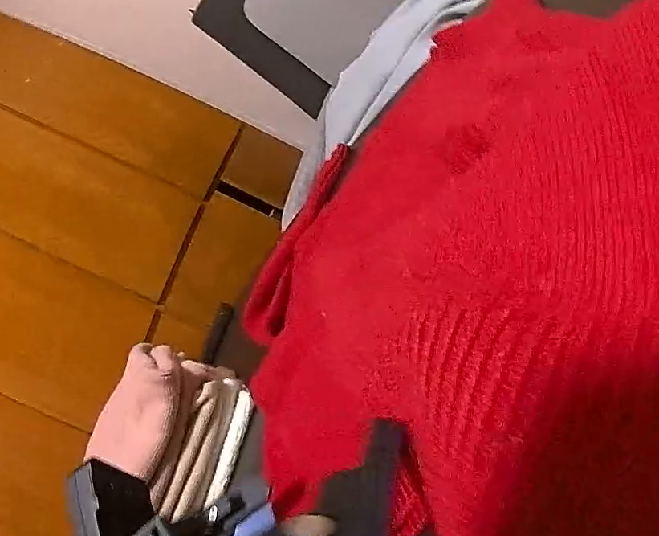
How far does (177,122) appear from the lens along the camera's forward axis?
163.0cm

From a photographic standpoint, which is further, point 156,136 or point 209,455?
point 156,136

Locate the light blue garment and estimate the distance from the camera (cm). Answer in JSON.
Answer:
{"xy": [402, 59], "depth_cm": 81.2}

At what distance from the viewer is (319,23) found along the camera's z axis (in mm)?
1106

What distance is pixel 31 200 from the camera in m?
1.277

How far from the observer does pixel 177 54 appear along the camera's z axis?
5.172ft

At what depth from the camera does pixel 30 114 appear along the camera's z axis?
1387 mm

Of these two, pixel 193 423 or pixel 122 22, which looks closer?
pixel 193 423

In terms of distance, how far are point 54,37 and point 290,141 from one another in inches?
42.28

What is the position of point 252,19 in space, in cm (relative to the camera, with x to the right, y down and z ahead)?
(-23.2, -65.6, 119.7)

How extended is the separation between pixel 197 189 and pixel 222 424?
3.630 feet

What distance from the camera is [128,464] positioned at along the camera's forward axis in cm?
52.0

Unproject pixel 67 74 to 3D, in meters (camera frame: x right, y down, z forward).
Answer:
(-0.983, -0.694, 1.516)

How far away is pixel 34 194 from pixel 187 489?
115.5cm

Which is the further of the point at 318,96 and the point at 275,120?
the point at 275,120

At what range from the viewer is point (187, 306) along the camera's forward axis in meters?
1.360

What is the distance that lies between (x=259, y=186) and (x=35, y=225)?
0.754 meters

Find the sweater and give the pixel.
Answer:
(635, 260)

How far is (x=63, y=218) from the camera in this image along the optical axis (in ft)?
4.287
